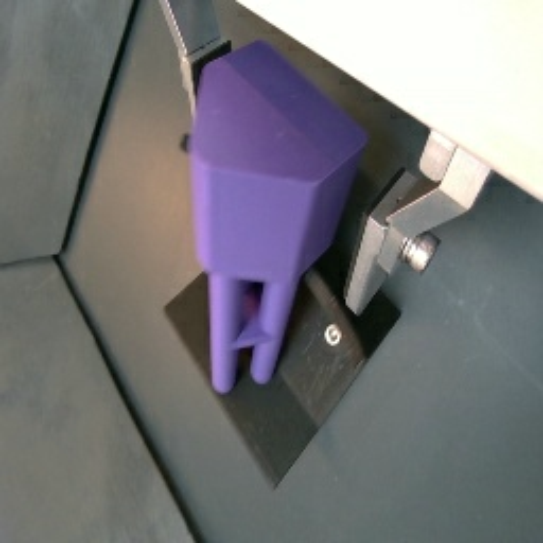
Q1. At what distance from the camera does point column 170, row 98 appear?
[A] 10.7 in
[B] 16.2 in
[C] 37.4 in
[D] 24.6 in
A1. A

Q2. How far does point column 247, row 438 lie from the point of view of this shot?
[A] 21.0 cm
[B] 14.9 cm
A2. A

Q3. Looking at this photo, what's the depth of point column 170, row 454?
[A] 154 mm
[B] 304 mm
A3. B

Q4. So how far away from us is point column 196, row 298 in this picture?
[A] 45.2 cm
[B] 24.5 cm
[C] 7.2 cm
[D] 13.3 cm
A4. B

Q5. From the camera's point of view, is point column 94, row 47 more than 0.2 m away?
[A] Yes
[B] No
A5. A

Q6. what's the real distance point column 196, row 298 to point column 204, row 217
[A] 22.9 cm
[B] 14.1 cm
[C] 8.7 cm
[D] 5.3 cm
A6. B

